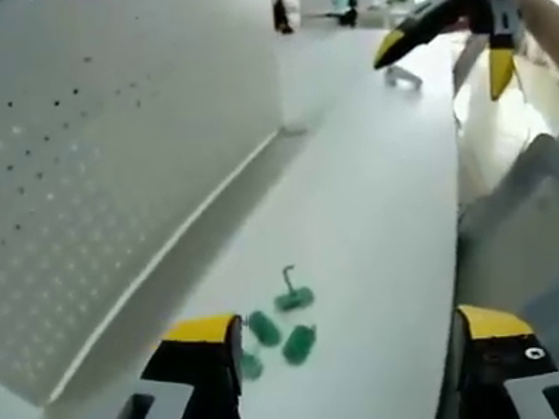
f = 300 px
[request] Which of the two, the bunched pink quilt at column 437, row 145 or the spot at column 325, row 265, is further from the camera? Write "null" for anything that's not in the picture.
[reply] null
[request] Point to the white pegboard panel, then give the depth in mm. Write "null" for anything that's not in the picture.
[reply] column 82, row 166, 284 millimeters
